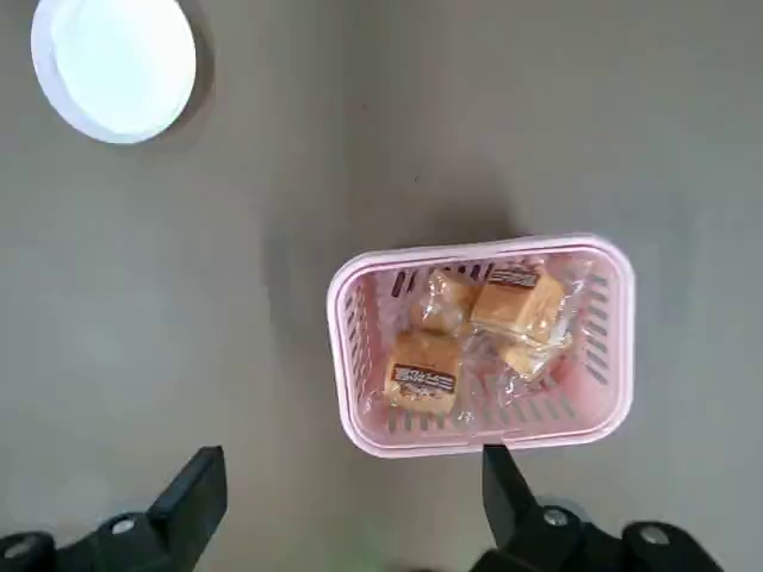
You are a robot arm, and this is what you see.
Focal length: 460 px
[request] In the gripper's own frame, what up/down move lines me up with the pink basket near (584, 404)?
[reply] Down by 0.102 metres
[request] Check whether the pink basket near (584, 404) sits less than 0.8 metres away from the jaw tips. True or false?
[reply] True
